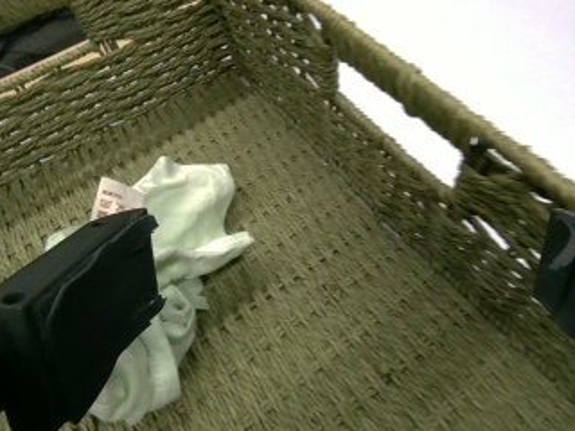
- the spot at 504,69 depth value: 11.4 in
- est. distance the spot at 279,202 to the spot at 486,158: 5.7 in
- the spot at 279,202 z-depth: 10.0 in
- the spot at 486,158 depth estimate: 5.0 in
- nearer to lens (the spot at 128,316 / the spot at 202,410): The spot at 128,316
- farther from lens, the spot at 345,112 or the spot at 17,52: The spot at 17,52
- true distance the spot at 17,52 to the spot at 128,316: 74.3 in
